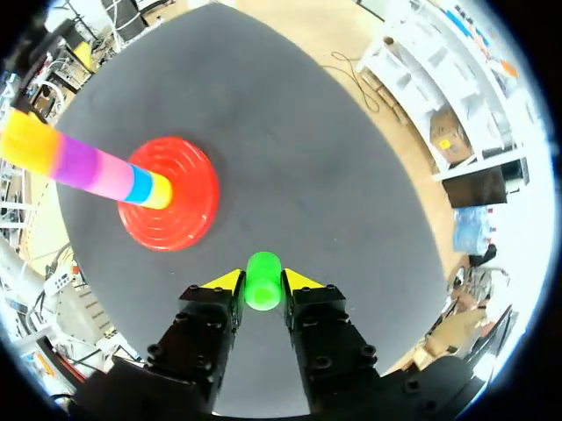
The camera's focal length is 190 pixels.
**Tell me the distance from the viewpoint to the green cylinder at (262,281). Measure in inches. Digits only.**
4.1

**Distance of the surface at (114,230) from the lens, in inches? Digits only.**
9.6

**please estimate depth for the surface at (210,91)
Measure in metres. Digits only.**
0.269

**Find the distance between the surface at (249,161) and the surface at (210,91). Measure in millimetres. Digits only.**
154

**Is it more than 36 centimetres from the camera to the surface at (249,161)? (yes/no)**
no

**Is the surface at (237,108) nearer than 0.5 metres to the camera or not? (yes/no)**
yes

